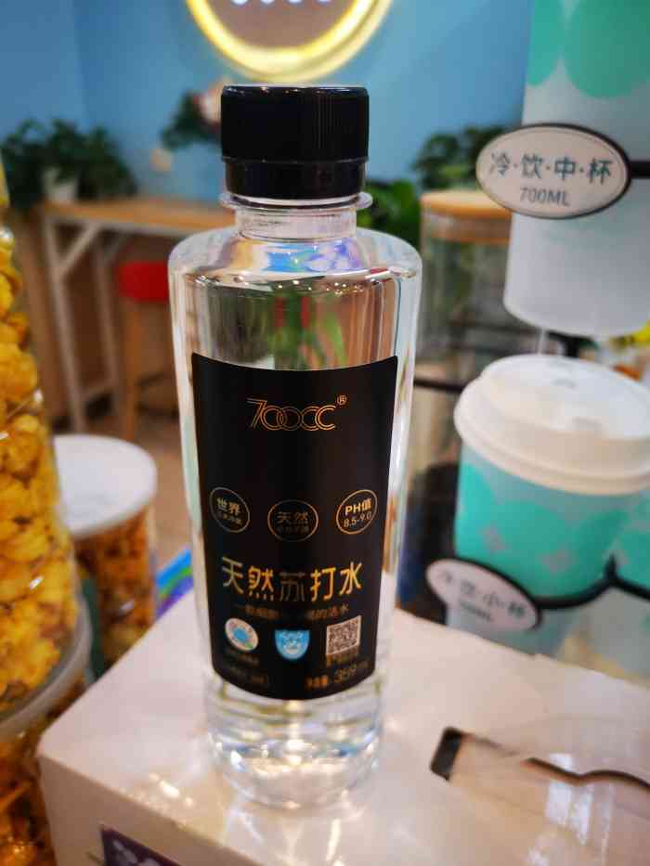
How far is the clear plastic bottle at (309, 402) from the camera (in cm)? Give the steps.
Opposite edges: (291, 85), (291, 805)
Real span ~ 19.2 cm
Span in the image = 805 - 85 = 720 px
Focal length ~ 680 px
Depth = focal length * real span / span in the image = 680 * 19.2 / 720 = 18.1 cm
